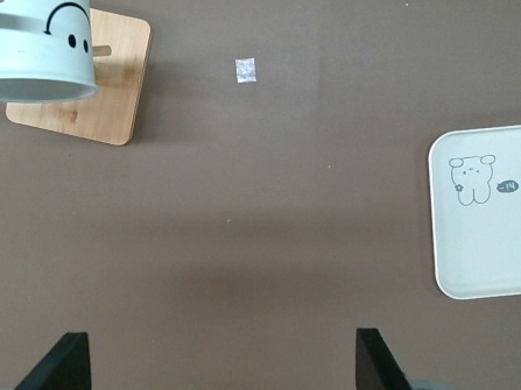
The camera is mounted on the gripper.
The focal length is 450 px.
Ignoring sideways offset, the white smiley cup is ahead of the fingertips along the gripper's pointing direction by 13.2 cm.
Aligning the claw with the white smiley cup in the gripper's own frame takes 13.6 cm left and 12.9 cm up.
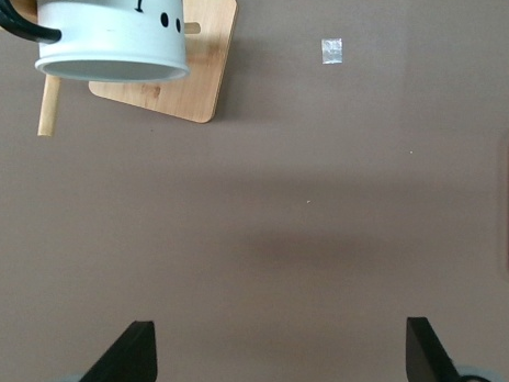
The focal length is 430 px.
Ignoring sideways offset, the small pale scrap is ahead of the fingertips along the gripper's pointing direction by 38.0 cm.
Aligning the claw with the white smiley cup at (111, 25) in the gripper's own frame takes 10.6 cm left and 13.8 cm up.
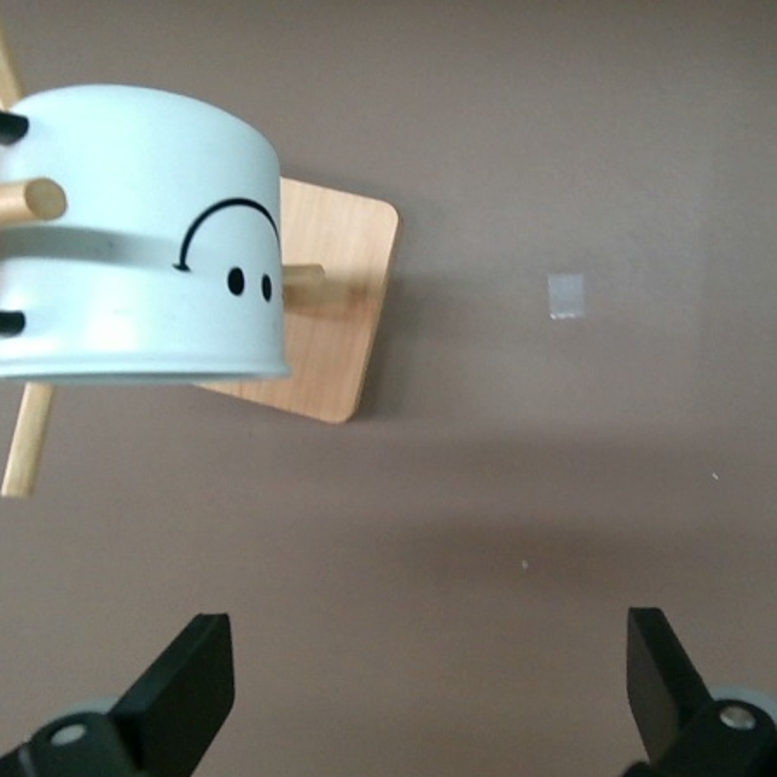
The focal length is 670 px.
Ignoring sideways offset, the white smiley cup is ahead of the fingertips along the gripper's pointing direction by 3.8 cm.
Aligning the claw with the white smiley cup in the gripper's own frame takes 8.4 cm left and 8.6 cm up.
